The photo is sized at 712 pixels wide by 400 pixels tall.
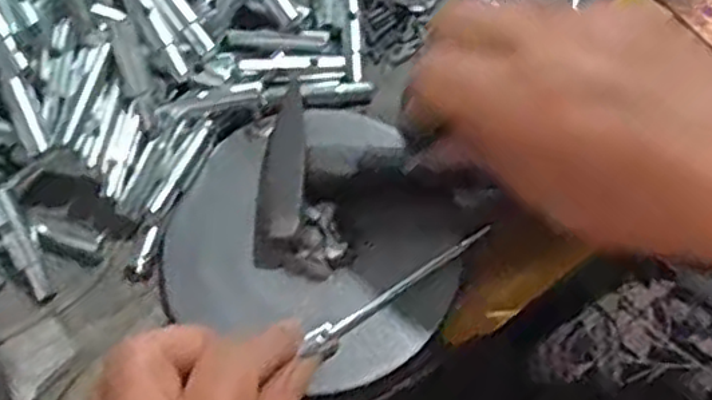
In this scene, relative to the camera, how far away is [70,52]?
1.211ft

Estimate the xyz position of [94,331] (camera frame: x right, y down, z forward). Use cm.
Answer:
(-11.1, 5.6, 35.1)

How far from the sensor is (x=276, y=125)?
0.372 metres

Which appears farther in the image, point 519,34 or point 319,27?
point 319,27

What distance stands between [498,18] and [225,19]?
0.565ft

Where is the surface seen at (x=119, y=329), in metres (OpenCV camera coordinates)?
(-0.101, 0.055, 0.353)

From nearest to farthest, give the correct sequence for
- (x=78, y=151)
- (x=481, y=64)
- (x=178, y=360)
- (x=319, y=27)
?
(x=481, y=64) < (x=178, y=360) < (x=78, y=151) < (x=319, y=27)

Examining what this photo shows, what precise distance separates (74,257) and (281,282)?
95 mm

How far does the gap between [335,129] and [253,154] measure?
0.038 metres

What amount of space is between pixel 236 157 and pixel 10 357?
12.7cm

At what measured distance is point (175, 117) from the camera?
36.8cm

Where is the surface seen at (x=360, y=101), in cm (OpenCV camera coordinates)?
(0.2, -4.7, 38.8)

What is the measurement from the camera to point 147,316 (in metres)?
0.354

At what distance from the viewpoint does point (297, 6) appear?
15.64 inches

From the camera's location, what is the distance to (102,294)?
359mm

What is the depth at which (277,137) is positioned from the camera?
1.210 ft

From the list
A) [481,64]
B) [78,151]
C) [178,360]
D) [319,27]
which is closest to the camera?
[481,64]

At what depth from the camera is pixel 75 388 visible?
13.16 inches

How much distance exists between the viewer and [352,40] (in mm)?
395

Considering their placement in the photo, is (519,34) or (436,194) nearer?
(519,34)

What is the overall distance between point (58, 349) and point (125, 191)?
72mm

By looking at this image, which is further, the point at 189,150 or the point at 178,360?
the point at 189,150
